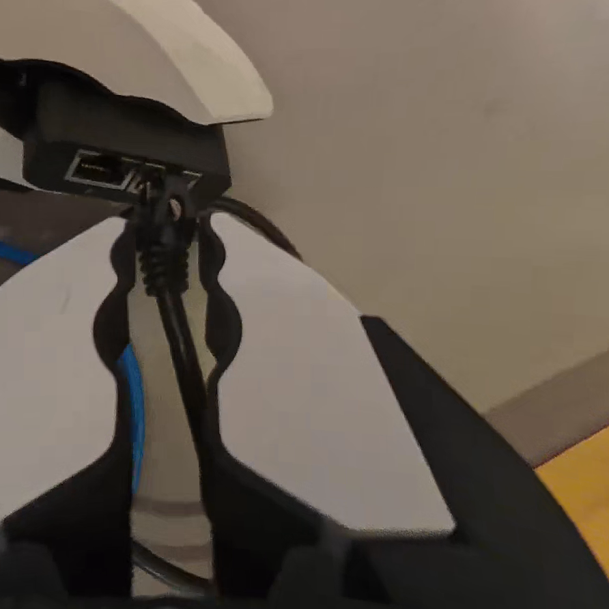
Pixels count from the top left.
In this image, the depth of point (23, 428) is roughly 68 millimetres.
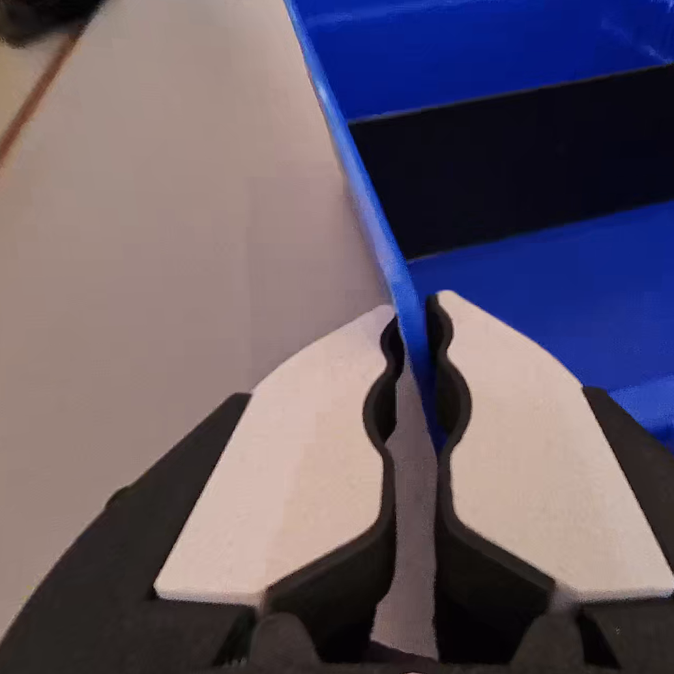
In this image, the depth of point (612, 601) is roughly 56 millimetres.
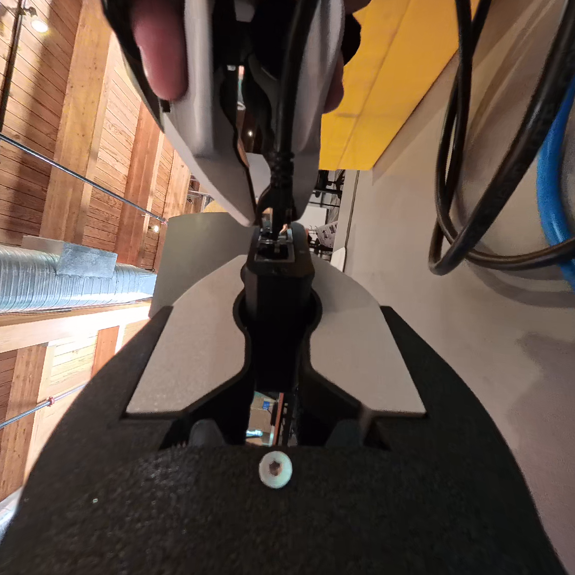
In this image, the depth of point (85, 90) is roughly 2806 millimetres.
